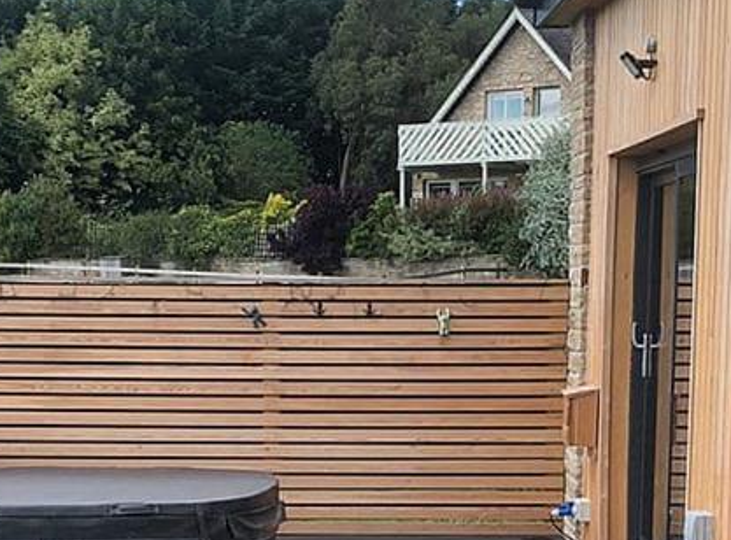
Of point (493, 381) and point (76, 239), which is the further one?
point (76, 239)

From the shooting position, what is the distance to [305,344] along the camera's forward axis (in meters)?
6.03

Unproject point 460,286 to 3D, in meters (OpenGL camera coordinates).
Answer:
(0.54, -0.10, -6.10)

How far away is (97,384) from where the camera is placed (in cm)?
597

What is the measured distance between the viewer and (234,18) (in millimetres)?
35819

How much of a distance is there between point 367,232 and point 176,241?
3.79m

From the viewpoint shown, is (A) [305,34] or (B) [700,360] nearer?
(B) [700,360]

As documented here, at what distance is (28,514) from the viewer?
4.64 m

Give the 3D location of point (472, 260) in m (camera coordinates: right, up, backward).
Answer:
(1.79, 0.16, -17.93)

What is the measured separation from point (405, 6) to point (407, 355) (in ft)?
97.6

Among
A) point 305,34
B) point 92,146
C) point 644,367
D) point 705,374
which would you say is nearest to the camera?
point 705,374

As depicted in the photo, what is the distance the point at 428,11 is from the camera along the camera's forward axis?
34.6 meters

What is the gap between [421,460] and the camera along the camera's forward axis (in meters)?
6.09

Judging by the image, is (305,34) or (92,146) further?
(305,34)

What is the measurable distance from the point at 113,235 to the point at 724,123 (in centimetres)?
1873

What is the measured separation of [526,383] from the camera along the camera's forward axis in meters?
6.09

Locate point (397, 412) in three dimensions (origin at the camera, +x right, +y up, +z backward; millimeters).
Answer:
(179, -807, -6066)

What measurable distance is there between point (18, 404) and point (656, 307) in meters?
3.45

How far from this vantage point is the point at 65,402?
596 cm

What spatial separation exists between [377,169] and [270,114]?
4.41m

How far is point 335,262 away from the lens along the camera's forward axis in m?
20.2

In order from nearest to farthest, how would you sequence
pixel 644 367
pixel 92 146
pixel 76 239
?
pixel 644 367 → pixel 76 239 → pixel 92 146

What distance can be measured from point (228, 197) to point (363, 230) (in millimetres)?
12102
